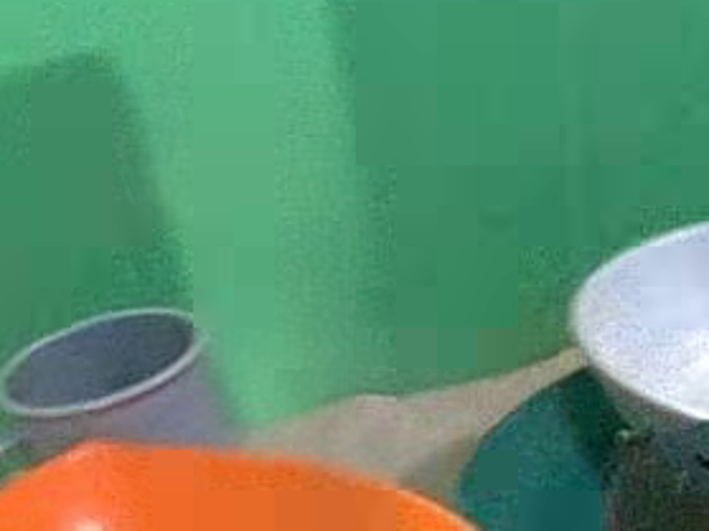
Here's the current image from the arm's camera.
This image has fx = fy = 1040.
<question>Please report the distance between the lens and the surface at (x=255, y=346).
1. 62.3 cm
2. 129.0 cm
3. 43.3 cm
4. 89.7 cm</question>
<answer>3</answer>
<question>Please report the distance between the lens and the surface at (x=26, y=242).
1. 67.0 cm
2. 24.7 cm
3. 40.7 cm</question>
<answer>3</answer>
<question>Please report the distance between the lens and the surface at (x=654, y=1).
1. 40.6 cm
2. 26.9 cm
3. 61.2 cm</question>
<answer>1</answer>
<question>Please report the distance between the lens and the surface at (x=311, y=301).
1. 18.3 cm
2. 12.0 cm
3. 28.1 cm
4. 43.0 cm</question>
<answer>4</answer>
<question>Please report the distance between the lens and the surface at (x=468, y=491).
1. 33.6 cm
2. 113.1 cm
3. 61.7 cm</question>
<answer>1</answer>
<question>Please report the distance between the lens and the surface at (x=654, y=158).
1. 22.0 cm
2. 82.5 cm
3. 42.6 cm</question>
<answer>3</answer>
